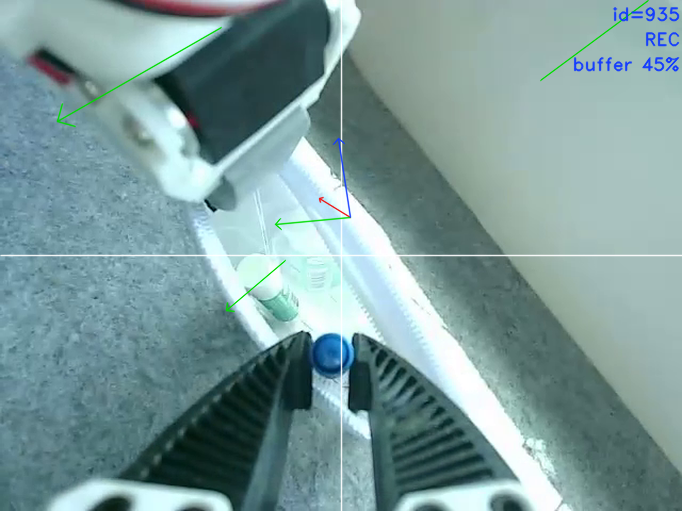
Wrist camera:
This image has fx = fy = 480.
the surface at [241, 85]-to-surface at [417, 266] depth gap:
34.1 cm
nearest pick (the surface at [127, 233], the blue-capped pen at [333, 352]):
The blue-capped pen at [333, 352]
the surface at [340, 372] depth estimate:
12.7 cm
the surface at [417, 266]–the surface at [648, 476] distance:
24.9 cm
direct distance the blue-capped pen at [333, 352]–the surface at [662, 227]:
35.5 cm
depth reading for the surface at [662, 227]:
37.7 cm
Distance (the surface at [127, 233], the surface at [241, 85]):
27.7 cm
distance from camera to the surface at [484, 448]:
8.7 cm
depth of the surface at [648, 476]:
38.4 cm
